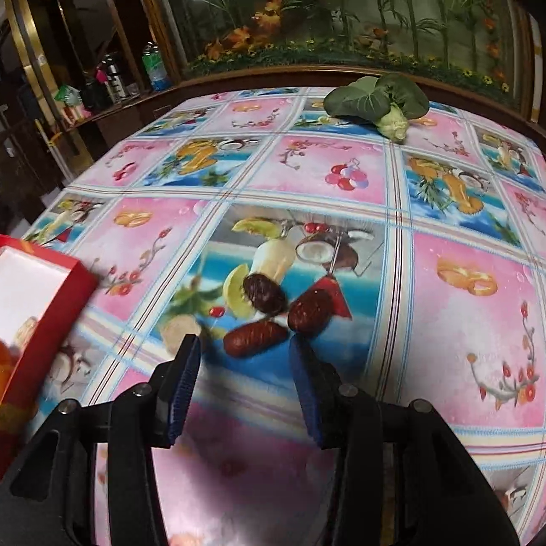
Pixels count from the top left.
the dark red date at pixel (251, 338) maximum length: 3.1 centimeters.
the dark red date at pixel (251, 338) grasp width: 1.5 centimeters.
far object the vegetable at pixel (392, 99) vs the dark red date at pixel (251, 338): The vegetable.
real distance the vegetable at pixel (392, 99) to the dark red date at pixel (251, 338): 32.0 centimeters.
